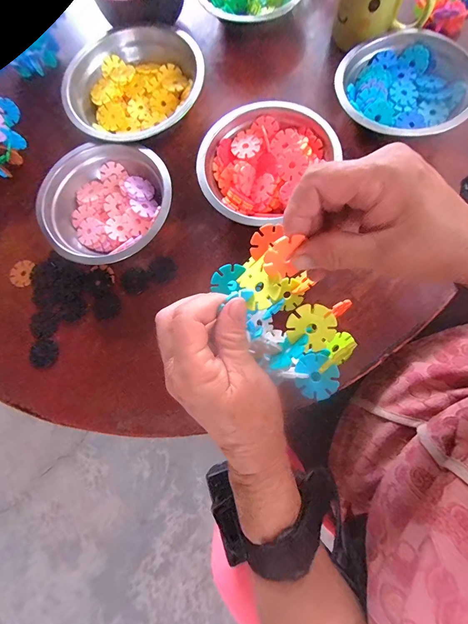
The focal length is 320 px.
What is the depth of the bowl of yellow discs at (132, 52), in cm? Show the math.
Endpoints: (61, 84), (203, 84)
True size ≈ 17.0 cm
Apparent size = 203 - 61 = 142 px
Distance from the camera = focal length · true size / apparent size = 320 · 17.0 / 142 = 38.3 cm
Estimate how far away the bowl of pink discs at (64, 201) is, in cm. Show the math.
Endpoints: (35, 202), (171, 202)
True size ≈ 14.9 cm
Apparent size = 171 - 35 = 136 px
Distance from the camera = focal length · true size / apparent size = 320 · 14.9 / 136 = 35.1 cm
